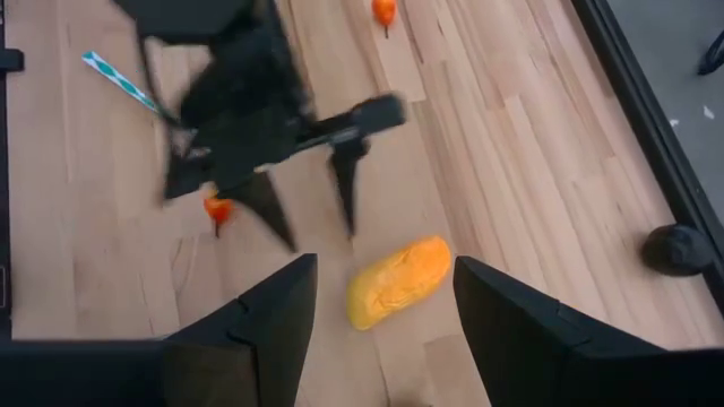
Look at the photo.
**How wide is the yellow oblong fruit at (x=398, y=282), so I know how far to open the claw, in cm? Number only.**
5

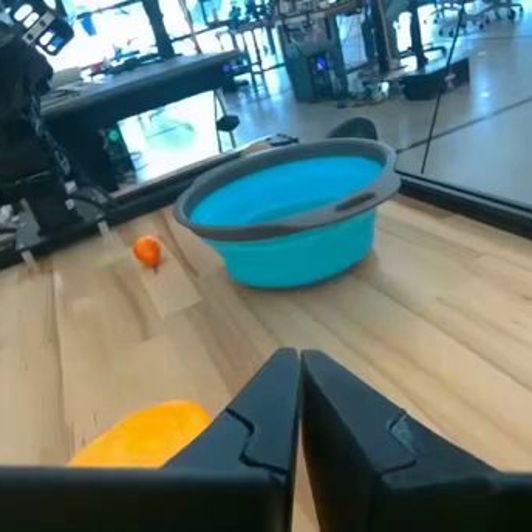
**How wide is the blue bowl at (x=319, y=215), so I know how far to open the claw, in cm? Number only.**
15

